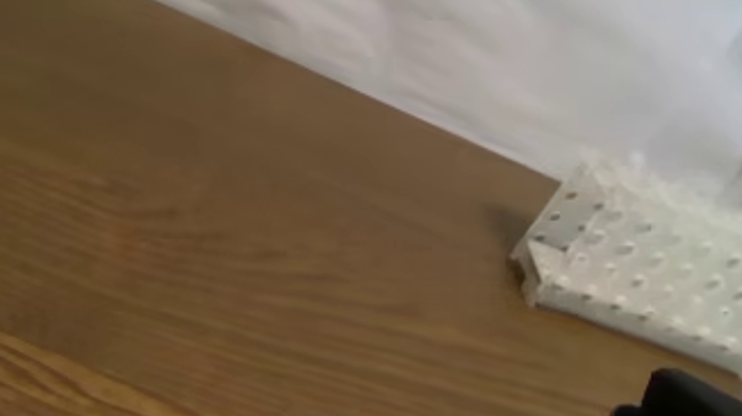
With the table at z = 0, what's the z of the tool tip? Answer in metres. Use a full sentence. The fingertips are 0.173 metres off the table.
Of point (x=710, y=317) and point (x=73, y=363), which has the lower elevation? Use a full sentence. Of point (x=710, y=317) and point (x=73, y=363), point (x=73, y=363) is lower.
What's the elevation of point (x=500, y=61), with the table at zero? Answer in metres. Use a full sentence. Measured up from the table, point (x=500, y=61) is at 0.073 metres.
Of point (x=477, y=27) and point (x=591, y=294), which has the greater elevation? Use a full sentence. The one that's higher is point (x=477, y=27).
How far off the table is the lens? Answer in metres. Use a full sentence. The camera is 0.249 metres above the table.
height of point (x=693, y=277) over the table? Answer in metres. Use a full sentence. Measured up from the table, point (x=693, y=277) is at 0.056 metres.
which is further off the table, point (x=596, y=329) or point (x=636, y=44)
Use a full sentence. Of point (x=596, y=329) and point (x=636, y=44), point (x=636, y=44) is higher.
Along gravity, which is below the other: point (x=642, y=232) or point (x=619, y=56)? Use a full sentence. The one that's lower is point (x=642, y=232).
